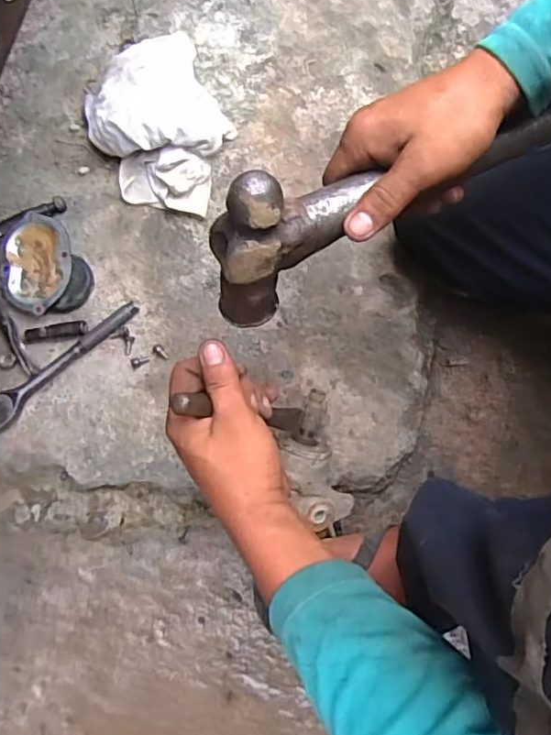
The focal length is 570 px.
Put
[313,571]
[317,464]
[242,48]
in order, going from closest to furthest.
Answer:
[313,571]
[317,464]
[242,48]

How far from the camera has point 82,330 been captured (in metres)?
0.628

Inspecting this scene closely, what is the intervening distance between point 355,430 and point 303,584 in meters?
0.263

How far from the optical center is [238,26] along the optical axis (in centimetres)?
68.5

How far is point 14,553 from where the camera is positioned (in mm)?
638

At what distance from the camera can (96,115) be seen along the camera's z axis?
0.622 metres

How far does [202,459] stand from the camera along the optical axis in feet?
1.300

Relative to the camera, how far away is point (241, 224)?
31.1 centimetres

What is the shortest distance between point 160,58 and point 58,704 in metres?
0.694

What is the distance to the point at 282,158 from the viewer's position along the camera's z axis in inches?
25.62

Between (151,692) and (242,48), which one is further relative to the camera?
(242,48)

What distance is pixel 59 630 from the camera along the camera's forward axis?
623mm

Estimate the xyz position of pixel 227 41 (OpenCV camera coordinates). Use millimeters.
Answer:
(-61, -420, 684)

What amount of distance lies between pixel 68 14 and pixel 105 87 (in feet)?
0.524

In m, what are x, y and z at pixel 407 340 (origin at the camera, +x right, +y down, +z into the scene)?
(0.145, -0.032, 0.612)

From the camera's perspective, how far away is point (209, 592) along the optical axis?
623 mm

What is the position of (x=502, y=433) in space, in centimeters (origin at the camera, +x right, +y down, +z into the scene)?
(25.2, 7.0, 62.9)

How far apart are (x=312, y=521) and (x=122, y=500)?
0.237 metres

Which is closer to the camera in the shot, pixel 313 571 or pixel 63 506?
pixel 313 571

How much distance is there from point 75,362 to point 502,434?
0.470 meters

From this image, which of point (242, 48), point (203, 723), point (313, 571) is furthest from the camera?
point (242, 48)

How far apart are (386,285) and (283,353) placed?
13.5 cm
